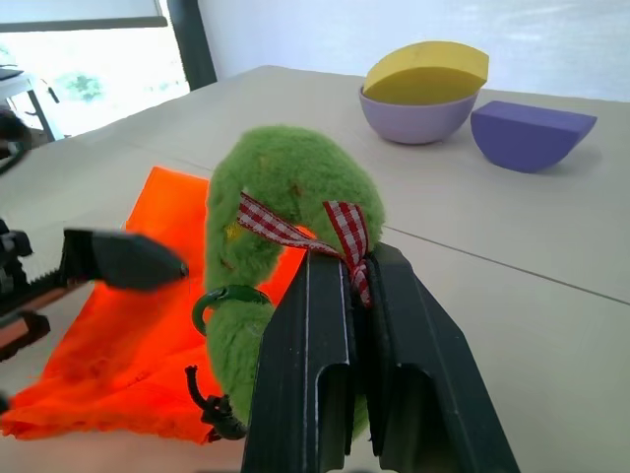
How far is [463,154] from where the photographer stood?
417 mm

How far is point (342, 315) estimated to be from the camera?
6.5 centimetres

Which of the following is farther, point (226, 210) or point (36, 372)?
point (36, 372)

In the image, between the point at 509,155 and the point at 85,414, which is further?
the point at 509,155

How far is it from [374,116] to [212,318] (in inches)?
14.81

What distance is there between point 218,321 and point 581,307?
226mm

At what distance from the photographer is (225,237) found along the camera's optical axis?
0.106 meters

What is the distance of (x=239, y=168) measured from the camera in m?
0.102

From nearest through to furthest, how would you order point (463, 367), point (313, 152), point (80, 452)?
point (463, 367) < point (313, 152) < point (80, 452)

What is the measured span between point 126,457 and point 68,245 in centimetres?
11.1

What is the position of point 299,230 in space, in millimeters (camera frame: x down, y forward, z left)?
(-1, 95, 2)

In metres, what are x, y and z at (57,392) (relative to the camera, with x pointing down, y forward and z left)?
(0.089, 0.217, 0.143)

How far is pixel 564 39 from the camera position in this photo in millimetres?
625

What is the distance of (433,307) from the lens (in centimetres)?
6.8

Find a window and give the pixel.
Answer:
[89, 74]

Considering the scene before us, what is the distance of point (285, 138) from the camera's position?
98 mm

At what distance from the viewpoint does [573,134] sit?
1.116 ft

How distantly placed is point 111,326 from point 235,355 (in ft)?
0.644
